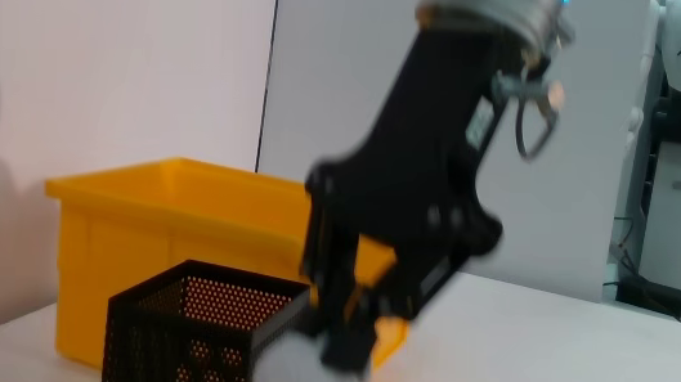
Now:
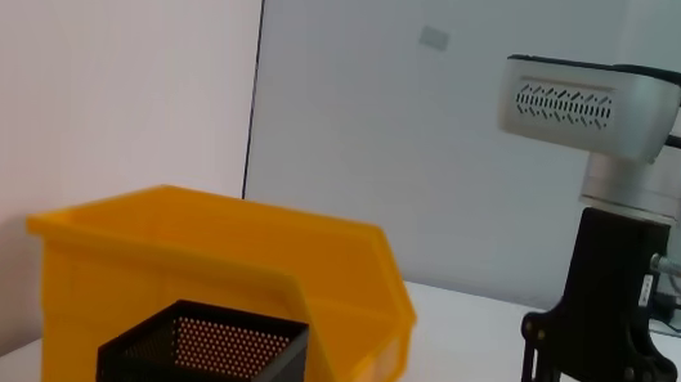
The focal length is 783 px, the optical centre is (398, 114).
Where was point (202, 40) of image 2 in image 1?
[218, 19]
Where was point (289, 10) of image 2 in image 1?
out of view
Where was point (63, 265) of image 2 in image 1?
[79, 227]
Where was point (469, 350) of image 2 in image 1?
[471, 326]
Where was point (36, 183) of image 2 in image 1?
[55, 151]
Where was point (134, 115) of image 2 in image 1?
[150, 90]
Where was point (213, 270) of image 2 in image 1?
[221, 234]
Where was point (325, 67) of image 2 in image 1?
[338, 49]
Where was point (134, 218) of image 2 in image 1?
[148, 187]
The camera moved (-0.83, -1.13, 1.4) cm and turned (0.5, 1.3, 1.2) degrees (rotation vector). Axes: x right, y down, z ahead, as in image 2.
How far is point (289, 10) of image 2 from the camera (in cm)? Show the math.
Match in image 1: out of view, so can't triangulate
Depth by eye ≈ 86.8 cm
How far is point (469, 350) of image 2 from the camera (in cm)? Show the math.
Match in image 1: (471, 326)
Lens distortion: small
Corrected for the turn = (471, 326) rotated by (-0.5, -1.3, -1.2) degrees = (458, 332)
Parallax in y = 332 − 350 = -18 px
Pixels from centre = 332 − 114 = 218 px
Depth = (focal length × move down − pixels from centre × move ahead) ÷ parallax = (783 × (-1.13) − 218 × 1.4) ÷ (-18) = (-884.79 − 305.2) ÷ (-18) = -1189.99 ÷ (-18) = 66.1 cm
